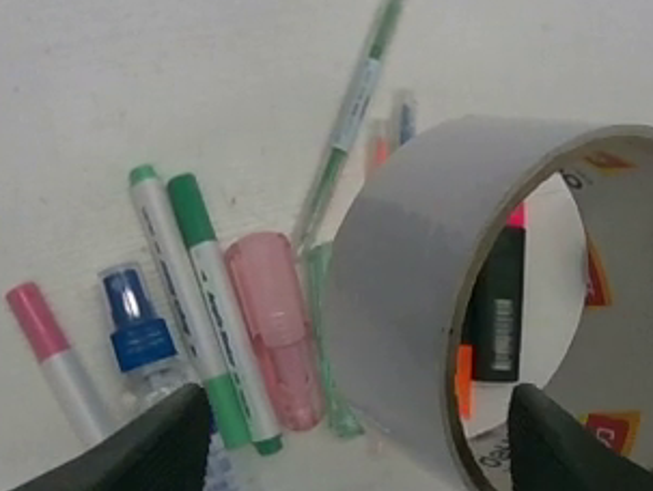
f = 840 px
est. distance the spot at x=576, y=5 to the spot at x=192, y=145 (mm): 218
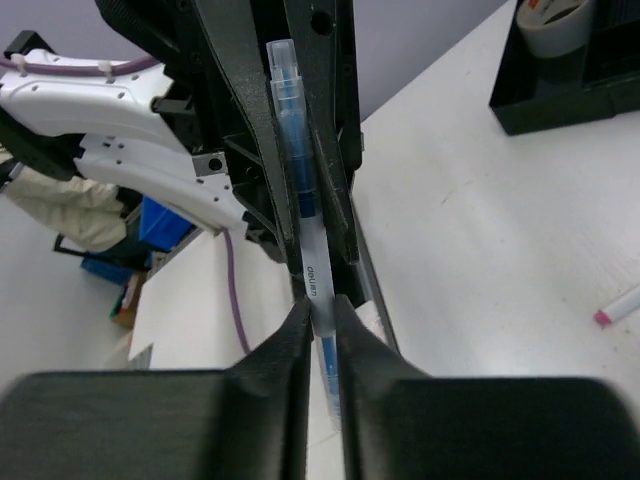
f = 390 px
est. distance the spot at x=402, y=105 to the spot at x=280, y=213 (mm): 565
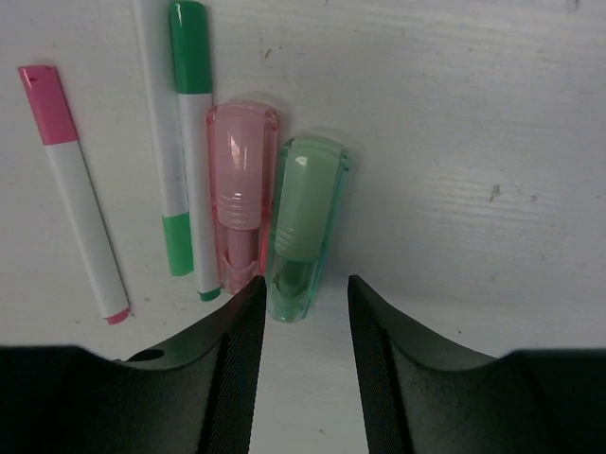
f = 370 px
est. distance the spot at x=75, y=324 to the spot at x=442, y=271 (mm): 198
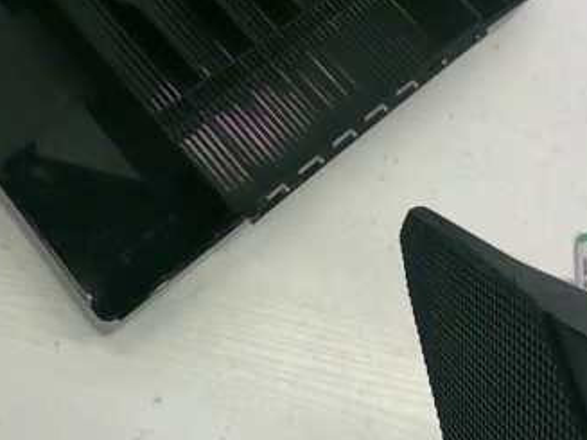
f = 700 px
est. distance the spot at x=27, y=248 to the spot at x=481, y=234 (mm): 277
